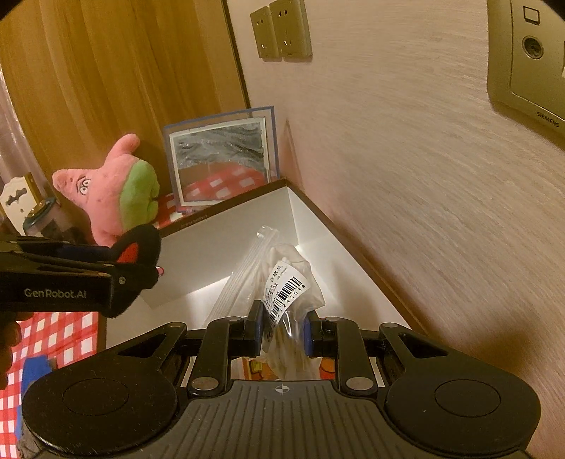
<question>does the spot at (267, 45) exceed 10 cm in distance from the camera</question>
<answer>yes</answer>
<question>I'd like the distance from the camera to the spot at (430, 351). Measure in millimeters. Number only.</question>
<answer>69</answer>
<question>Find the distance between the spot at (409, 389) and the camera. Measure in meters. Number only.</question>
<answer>0.051</answer>
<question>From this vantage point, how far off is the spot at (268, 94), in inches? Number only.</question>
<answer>16.3</answer>
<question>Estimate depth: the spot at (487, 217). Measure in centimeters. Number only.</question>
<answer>13.7</answer>
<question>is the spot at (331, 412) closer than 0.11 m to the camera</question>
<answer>yes</answer>
